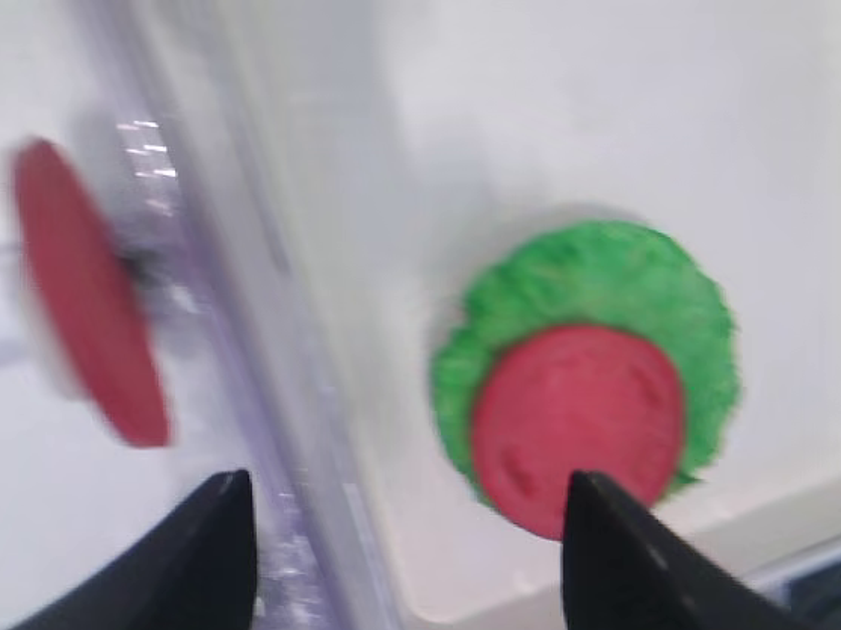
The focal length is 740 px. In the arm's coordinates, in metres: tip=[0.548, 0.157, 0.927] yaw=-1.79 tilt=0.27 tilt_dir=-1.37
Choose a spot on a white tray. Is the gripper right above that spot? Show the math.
White tray: at (437, 129)
Where the gripper would land: (303, 309)
Offset right in the picture ≈ 0.047 m
Offset up in the picture ≈ 0.060 m
Picture right, in the arm's axes = (cos(yaw), sin(yaw)) = (cos(-1.79), sin(-1.79)) = (-0.217, -0.976)
Picture up, in the arm's axes = (-sin(yaw), cos(yaw)) = (0.976, -0.217)
Move = offset right × picture right + offset up × picture up = 0.047 × (-0.217, -0.976) + 0.060 × (0.976, -0.217) = (0.048, -0.059) m
New position = tip + move = (0.548, 0.157) + (0.048, -0.059) = (0.596, 0.098) m
Distance to move = √(0.048² + (-0.059)²) = 0.076 m
Lined up (within 0.02 m)? 0.076 ≥ 0.02, so no
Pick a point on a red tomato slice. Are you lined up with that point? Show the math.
Red tomato slice: at (583, 396)
Where the gripper would land: (303, 309)
Offset right in the picture ≈ 0.095 m
Offset up in the picture ≈ -0.033 m
Picture right, in the arm's axes = (cos(yaw), sin(yaw)) = (cos(-1.79), sin(-1.79)) = (-0.217, -0.976)
Picture up, in the arm's axes = (-sin(yaw), cos(yaw)) = (0.976, -0.217)
Move = offset right × picture right + offset up × picture up = 0.095 × (-0.217, -0.976) + (-0.033) × (0.976, -0.217) = (-0.053, -0.086) m
New position = tip + move = (0.548, 0.157) + (-0.053, -0.086) = (0.495, 0.071) m
Distance to move = √((-0.053)² + (-0.086)²) = 0.101 m
Lined up (within 0.02 m)? 0.101 ≥ 0.02, so no
